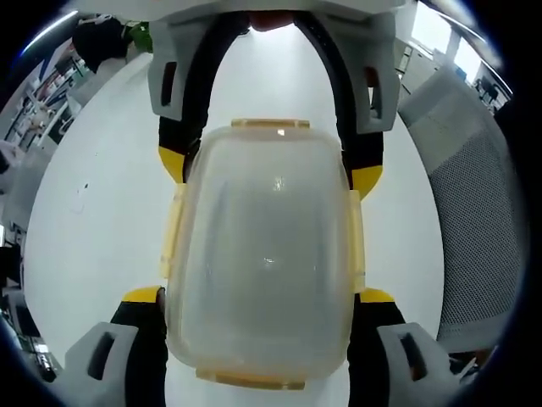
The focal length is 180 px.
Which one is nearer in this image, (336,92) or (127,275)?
(336,92)

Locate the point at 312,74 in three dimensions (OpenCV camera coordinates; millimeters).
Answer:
(97, -276, 297)

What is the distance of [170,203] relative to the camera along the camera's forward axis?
0.19 metres

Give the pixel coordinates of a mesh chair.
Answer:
(470, 212)

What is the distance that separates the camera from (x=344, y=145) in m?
0.09

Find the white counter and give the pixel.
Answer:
[93,220]

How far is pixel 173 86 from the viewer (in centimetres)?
7.0

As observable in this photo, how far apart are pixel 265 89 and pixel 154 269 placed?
31.9 cm

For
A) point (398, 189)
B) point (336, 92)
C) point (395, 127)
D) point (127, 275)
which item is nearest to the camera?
point (336, 92)

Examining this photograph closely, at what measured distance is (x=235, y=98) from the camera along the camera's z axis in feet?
0.86

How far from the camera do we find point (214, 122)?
23.9cm

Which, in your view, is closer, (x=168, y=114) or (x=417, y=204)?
(x=168, y=114)

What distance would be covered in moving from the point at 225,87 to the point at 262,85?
0.07m

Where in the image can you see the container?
(264, 255)

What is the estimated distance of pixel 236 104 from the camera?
253 mm

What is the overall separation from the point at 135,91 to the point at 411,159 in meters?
0.69

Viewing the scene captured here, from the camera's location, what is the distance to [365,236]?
0.537 feet

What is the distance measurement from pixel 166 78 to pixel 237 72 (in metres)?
0.33

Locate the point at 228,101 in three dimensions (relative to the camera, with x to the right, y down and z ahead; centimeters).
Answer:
(-6.5, -17.3, 26.0)

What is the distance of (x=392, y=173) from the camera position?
7.57 inches
